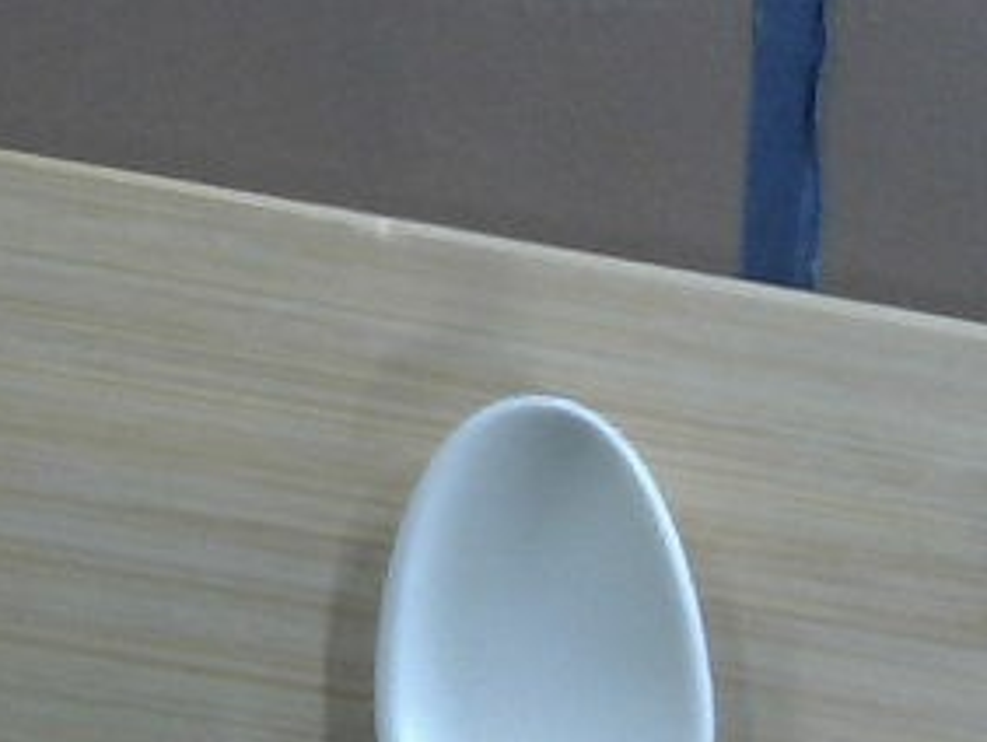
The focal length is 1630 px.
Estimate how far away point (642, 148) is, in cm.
19.5
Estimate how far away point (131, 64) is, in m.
0.194
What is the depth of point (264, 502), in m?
0.175
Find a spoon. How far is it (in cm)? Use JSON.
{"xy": [544, 666], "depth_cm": 16.7}
